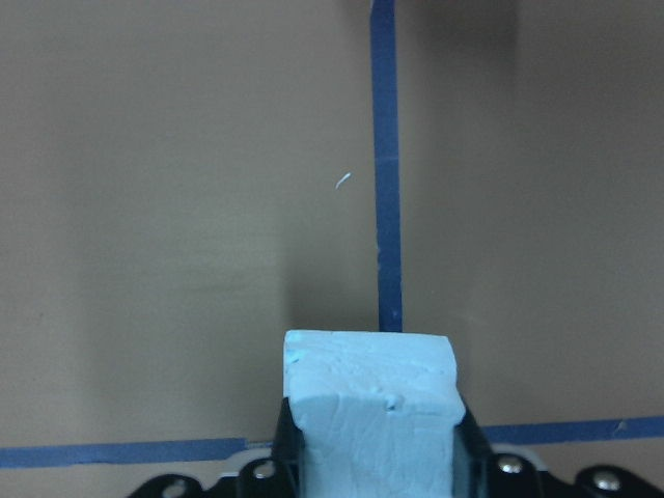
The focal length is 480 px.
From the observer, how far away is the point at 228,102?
18.9 centimetres

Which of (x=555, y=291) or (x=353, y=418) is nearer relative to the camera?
(x=353, y=418)

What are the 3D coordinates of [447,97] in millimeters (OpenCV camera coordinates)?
(45, -61, 190)

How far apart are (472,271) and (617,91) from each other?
0.091 meters

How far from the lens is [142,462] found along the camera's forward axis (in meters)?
0.210

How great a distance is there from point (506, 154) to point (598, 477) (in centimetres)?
12.6

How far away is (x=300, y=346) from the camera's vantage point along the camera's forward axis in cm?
17.8

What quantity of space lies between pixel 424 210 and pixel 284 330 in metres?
0.077

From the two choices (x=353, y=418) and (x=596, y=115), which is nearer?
(x=353, y=418)

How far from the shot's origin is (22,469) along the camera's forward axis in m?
0.209

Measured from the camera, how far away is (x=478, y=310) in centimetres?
20.2

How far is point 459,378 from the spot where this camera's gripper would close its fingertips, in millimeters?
62

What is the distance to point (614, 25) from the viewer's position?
0.612ft

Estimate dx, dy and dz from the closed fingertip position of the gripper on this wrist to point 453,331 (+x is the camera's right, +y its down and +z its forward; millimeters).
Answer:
(38, -23, 43)

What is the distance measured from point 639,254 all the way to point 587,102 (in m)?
0.067

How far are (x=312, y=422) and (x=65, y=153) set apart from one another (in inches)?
5.64

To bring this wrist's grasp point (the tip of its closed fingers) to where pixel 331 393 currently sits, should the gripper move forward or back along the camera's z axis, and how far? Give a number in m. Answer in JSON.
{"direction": "back", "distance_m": 0.020}

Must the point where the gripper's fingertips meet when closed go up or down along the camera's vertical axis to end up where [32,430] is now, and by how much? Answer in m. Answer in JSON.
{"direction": "down", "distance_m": 0.020}

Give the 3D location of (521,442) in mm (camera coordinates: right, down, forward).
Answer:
(82, 84, 211)

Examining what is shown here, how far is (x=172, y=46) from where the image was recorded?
18.5cm

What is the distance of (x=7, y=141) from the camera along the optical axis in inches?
7.46

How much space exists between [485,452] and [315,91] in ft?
0.458

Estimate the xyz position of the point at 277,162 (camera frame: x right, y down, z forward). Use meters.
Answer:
(-0.023, -0.035, 0.193)

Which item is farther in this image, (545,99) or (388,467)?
(545,99)

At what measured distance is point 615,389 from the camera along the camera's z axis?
0.684 ft
